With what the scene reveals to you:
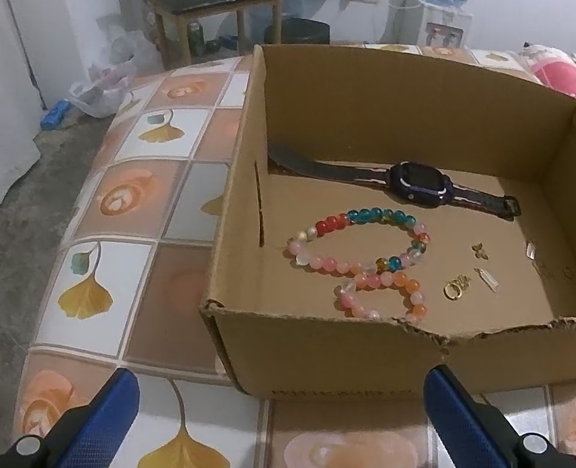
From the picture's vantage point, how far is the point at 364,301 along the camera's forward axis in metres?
0.23

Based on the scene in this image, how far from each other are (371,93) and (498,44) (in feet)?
6.27

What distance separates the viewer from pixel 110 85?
1192 mm

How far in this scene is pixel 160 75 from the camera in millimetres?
485

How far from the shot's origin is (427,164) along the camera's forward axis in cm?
32.2

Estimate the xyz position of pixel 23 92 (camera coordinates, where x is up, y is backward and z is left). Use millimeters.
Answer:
(635, -1124, 1101)

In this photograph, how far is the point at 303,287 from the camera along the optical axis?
0.24 m

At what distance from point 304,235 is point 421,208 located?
10.8 cm

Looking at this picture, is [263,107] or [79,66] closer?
[263,107]

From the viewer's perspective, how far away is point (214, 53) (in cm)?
162.9

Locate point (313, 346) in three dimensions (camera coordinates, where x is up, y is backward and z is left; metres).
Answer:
(-0.039, -0.120, -0.009)

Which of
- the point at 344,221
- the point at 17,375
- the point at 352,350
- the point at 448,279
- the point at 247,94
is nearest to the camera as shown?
the point at 352,350

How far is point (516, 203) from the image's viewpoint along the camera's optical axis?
0.947 feet

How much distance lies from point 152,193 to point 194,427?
204mm

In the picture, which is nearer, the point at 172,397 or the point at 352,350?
the point at 352,350

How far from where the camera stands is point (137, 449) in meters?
0.17

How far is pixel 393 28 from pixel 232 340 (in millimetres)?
2001

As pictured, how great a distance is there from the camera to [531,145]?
0.946 ft

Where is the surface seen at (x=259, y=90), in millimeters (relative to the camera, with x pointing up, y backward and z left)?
(98, -230, 19)

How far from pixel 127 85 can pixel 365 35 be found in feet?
4.07

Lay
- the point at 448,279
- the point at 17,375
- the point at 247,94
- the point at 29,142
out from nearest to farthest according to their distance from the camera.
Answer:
1. the point at 247,94
2. the point at 448,279
3. the point at 17,375
4. the point at 29,142

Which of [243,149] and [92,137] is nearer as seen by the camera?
[243,149]

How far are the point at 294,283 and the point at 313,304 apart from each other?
21 mm
